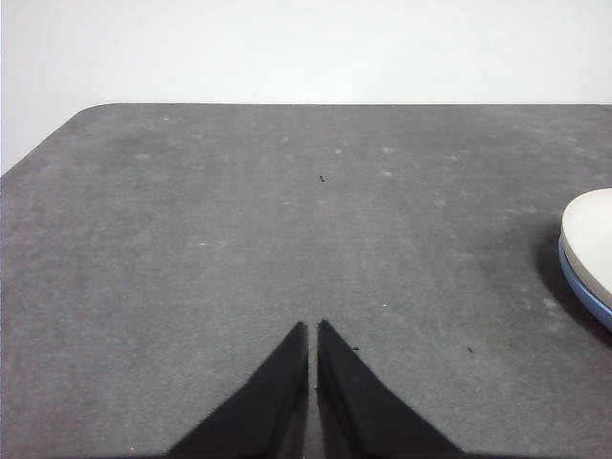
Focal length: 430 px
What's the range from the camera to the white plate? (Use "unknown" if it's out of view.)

About 35.6 cm.

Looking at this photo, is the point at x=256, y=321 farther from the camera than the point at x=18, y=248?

No.

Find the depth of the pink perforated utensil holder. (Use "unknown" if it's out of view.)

unknown

